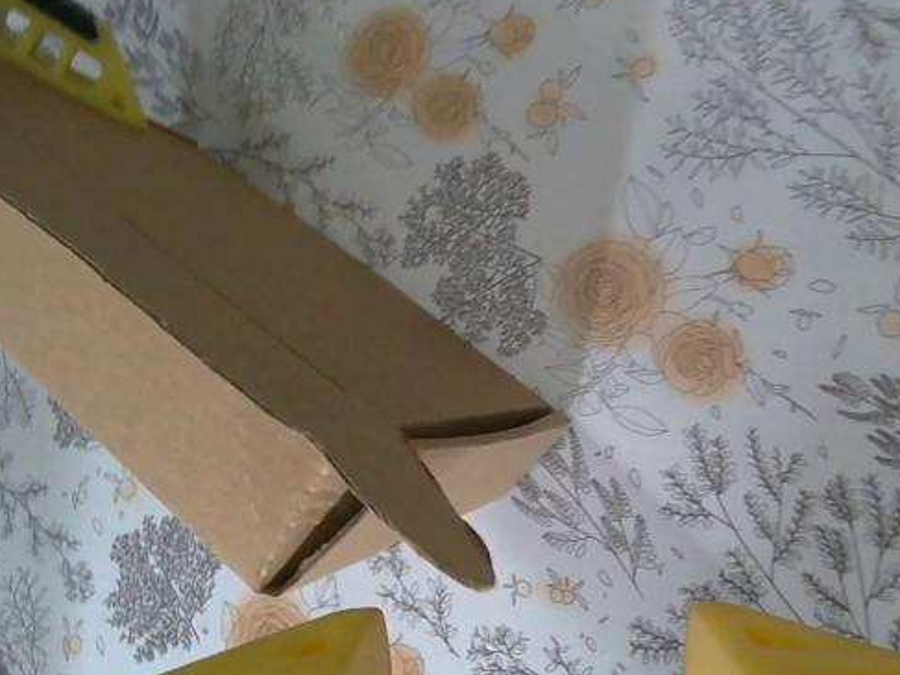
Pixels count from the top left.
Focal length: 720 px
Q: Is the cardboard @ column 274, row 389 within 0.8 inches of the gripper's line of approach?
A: nope
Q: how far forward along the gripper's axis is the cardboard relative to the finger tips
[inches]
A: ~2.0 inches
